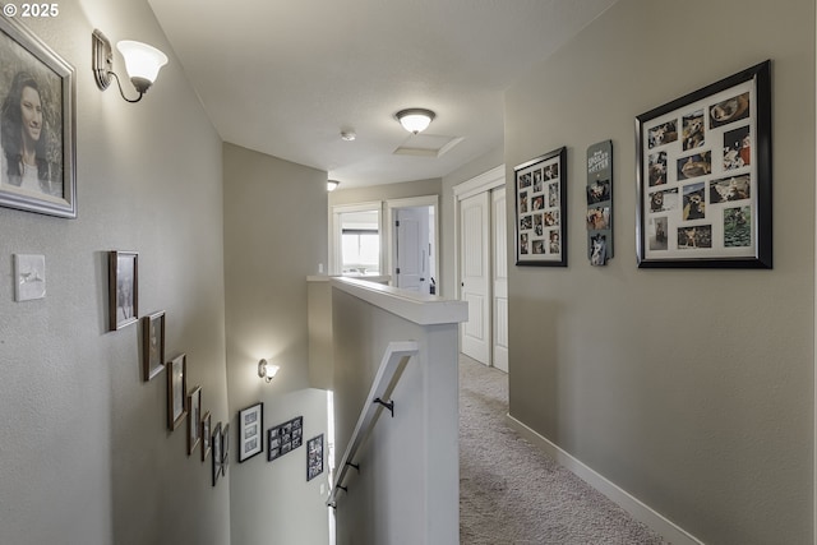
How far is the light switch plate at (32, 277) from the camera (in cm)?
105.8
